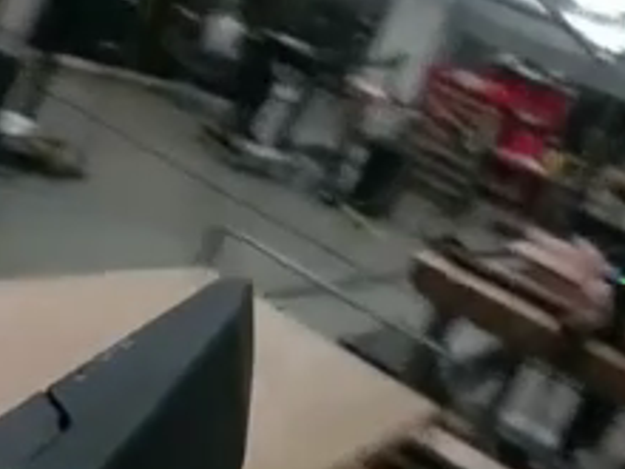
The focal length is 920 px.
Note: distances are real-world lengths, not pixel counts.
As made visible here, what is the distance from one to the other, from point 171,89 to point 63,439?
5311 mm

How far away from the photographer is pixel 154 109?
5.253 meters

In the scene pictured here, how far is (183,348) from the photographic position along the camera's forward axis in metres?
0.087

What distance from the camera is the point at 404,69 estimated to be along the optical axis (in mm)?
4974

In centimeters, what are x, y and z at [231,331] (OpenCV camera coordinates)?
(-0.8, 0.9, 9.3)

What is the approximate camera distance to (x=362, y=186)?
5.080 metres

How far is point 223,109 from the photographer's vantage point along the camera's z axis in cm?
524.3

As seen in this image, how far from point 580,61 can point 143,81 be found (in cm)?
243.2

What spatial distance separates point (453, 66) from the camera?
16.111 feet

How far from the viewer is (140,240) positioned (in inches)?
156.75

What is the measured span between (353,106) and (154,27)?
1219 mm

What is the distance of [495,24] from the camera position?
4.839 metres

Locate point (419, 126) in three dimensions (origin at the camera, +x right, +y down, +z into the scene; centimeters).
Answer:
(58.4, -59.1, 495.8)

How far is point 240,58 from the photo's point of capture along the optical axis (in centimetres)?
516.4

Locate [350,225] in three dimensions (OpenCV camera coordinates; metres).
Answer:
(0.216, -0.054, 5.034)

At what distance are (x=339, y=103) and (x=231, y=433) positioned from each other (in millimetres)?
5034

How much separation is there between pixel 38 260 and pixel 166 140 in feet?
6.567

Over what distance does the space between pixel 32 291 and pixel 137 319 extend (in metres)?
0.059
